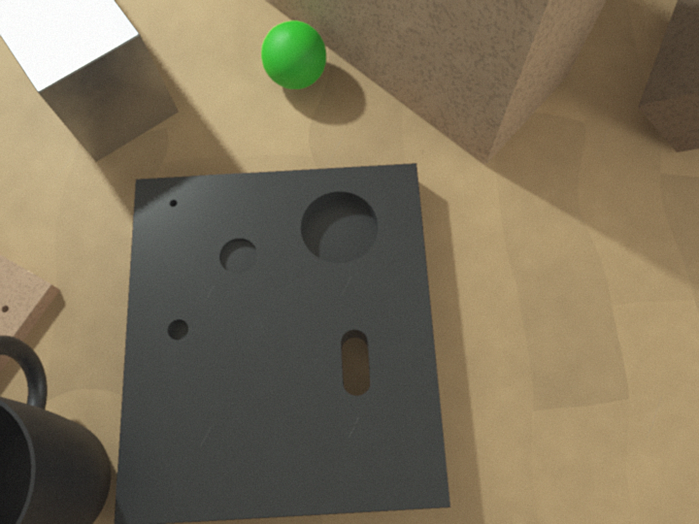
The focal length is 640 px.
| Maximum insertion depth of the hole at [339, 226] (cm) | 1.2 |
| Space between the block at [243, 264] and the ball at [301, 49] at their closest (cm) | 6.2 |
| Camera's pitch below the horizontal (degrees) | 71 |
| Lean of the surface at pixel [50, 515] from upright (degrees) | 1 |
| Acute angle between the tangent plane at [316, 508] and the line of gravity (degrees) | 89 |
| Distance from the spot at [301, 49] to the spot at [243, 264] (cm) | 13.9 |
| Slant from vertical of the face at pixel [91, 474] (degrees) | 4 |
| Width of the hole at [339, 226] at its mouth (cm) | 4.6 |
